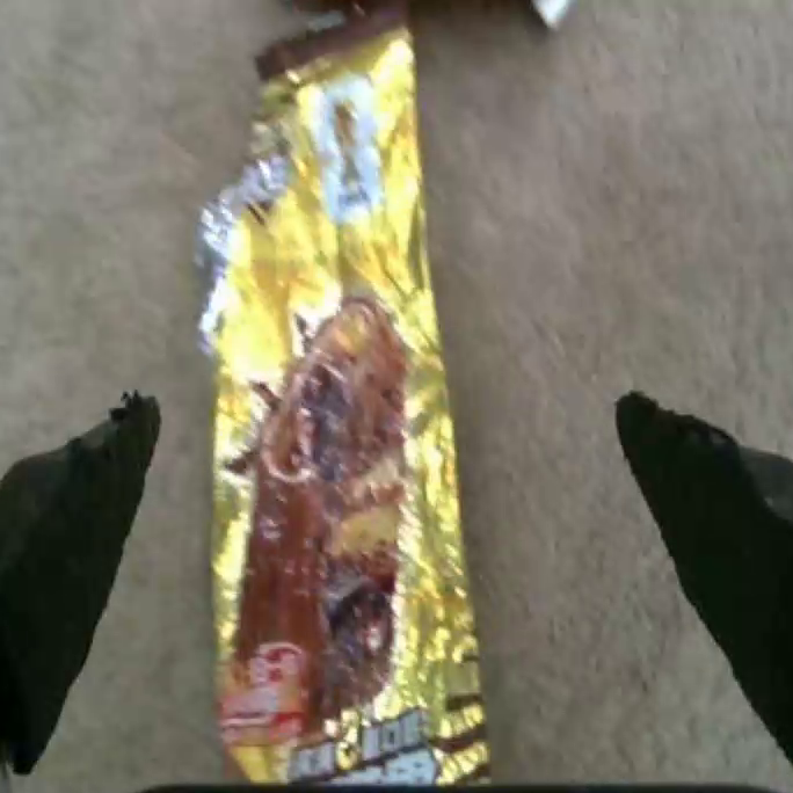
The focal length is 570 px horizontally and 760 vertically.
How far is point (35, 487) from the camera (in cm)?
8.7
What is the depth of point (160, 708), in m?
0.152
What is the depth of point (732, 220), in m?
0.177
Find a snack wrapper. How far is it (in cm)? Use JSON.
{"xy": [344, 616], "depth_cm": 14.6}
